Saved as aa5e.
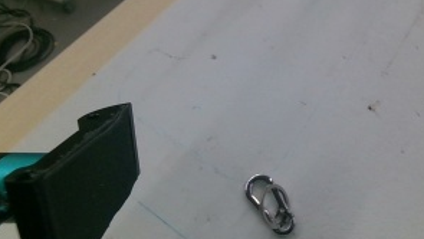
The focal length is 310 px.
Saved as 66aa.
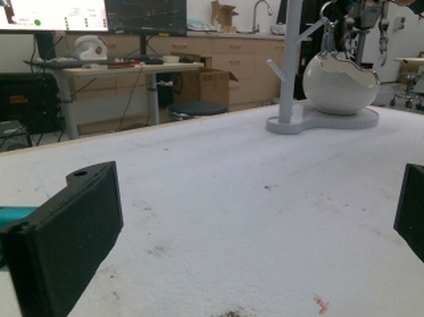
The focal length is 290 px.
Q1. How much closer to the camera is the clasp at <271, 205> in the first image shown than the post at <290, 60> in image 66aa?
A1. 19.4 cm

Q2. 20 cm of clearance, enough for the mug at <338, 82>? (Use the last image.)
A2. yes

